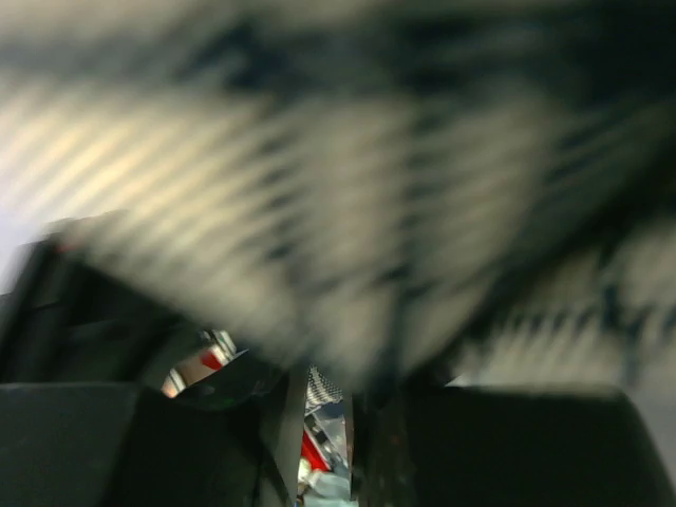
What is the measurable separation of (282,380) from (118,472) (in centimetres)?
5.3

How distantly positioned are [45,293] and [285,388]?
0.141m

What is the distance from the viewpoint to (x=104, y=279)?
0.184 m

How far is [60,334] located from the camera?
16.4cm

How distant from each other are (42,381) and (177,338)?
0.187 feet

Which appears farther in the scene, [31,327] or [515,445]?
[31,327]

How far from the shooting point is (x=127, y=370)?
7.03 inches

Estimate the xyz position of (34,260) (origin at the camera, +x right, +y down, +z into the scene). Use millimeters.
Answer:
(-131, 2, 177)

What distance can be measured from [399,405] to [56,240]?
20.2cm

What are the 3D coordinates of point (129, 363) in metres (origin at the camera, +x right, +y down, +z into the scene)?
(-0.091, 0.046, 0.179)

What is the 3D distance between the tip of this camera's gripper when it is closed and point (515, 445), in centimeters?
12.0

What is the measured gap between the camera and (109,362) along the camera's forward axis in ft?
0.559

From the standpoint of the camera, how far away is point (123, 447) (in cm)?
3.1

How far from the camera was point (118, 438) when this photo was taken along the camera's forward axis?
31mm

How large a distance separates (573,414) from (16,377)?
0.609 feet

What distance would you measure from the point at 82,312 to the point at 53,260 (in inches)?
1.12

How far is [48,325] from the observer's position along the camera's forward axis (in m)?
0.165

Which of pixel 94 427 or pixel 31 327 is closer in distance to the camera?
pixel 94 427

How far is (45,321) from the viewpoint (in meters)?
0.165

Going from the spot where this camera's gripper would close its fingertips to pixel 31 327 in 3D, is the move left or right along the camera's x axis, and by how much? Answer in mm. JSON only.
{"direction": "left", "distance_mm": 116}

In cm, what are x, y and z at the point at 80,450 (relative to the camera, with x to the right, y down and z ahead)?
(-1.9, 1.5, 3.1)

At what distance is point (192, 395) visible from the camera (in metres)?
0.073

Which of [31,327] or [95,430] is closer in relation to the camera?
[95,430]

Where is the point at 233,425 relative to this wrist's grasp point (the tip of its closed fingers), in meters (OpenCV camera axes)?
(-0.007, 0.000, -0.102)
